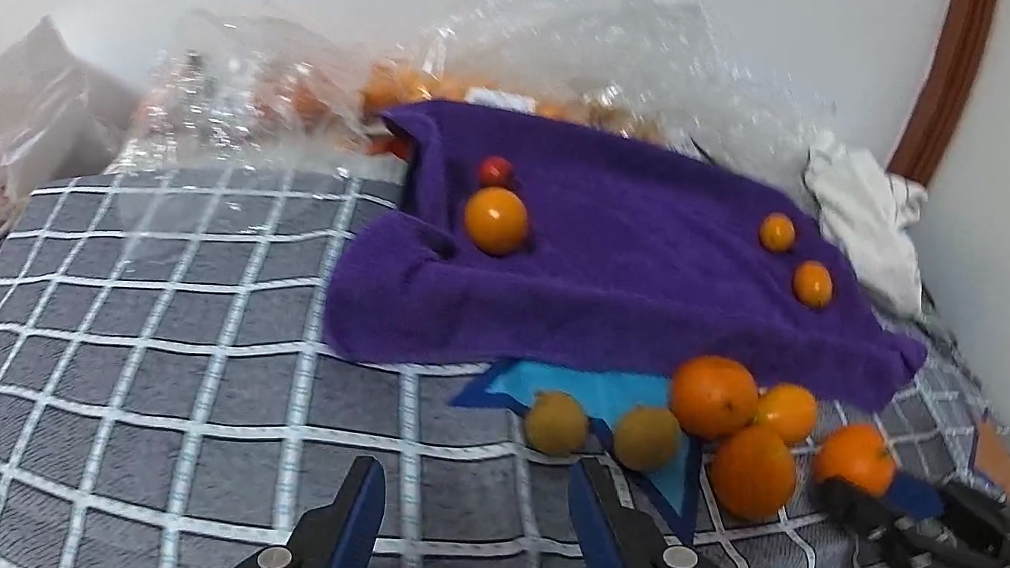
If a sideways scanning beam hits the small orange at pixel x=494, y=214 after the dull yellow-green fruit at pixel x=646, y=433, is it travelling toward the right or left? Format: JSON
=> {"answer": "left"}
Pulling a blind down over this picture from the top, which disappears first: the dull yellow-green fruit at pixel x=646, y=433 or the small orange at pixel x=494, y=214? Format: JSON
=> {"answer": "the small orange"}
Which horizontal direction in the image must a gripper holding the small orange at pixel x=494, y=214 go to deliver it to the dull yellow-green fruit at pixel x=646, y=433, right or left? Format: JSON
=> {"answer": "right"}
